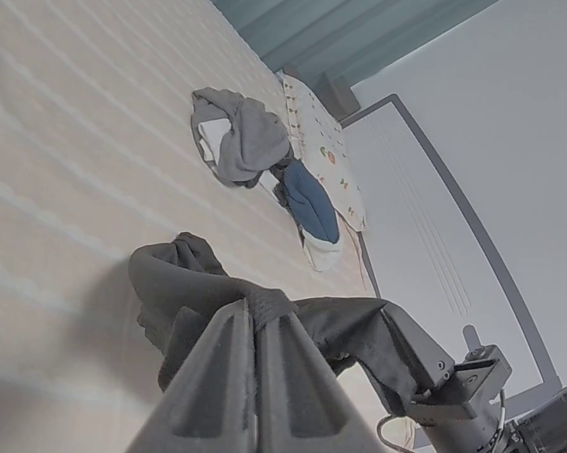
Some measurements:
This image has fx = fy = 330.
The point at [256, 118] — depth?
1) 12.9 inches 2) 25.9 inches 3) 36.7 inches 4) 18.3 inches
2
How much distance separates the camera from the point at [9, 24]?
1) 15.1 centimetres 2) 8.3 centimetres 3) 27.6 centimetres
3
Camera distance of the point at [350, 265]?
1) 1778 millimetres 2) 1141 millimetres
2
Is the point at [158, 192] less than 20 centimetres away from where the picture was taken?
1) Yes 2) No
2
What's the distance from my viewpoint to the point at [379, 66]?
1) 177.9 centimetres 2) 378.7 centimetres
1
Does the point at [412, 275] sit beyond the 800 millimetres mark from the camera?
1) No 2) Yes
2
